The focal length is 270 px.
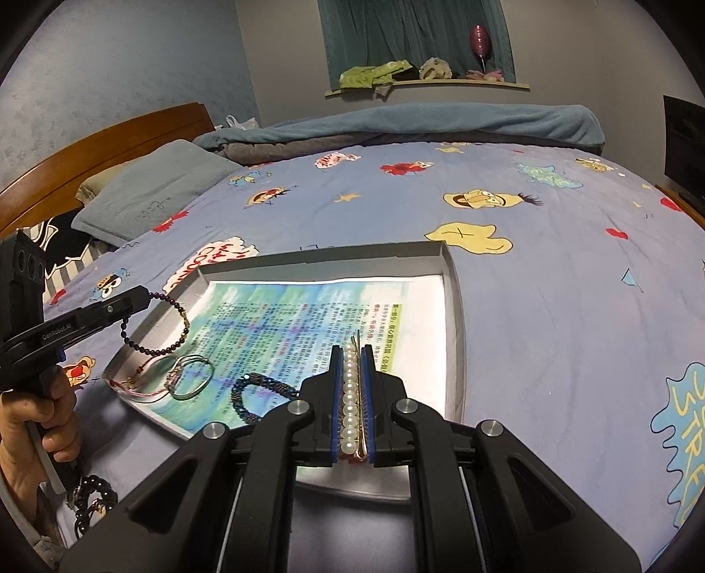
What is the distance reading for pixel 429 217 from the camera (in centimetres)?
34.9

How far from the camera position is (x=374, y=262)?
245 mm

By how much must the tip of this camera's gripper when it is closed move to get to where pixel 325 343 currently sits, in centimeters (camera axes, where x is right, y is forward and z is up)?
(-1.9, 7.4, -0.4)

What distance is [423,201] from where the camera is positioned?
404 millimetres

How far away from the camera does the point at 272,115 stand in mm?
2010

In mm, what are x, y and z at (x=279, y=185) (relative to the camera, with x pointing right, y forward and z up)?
(-187, 675, 278)

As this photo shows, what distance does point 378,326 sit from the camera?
0.206 metres

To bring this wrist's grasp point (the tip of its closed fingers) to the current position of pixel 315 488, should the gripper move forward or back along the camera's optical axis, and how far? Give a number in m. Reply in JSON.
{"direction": "back", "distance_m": 0.032}

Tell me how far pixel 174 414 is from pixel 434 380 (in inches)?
7.79

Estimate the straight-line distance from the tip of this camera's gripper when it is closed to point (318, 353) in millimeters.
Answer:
72

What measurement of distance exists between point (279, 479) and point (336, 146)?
43.11 inches

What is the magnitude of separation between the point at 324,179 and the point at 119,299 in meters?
0.558

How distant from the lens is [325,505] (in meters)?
0.106

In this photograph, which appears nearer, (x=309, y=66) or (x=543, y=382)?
(x=543, y=382)

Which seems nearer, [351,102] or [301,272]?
[301,272]

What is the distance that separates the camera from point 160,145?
42.12 inches

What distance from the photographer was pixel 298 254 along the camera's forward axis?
0.861ft

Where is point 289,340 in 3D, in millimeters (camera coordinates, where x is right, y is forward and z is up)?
(-48, 215, -42)

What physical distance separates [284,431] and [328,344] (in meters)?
0.134

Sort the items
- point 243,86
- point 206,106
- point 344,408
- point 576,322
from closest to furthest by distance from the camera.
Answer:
point 344,408 < point 576,322 < point 206,106 < point 243,86

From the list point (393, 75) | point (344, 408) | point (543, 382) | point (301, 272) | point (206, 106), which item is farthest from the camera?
point (393, 75)

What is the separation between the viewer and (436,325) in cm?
19.0

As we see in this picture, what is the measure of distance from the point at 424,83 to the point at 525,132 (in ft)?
4.490

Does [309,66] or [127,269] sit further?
[309,66]

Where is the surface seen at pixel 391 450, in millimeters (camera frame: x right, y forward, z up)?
(12, 66, -45)

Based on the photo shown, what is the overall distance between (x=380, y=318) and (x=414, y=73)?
90.71 inches

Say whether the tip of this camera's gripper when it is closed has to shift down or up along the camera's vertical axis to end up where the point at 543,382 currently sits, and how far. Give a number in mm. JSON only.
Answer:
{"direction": "down", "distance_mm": 21}
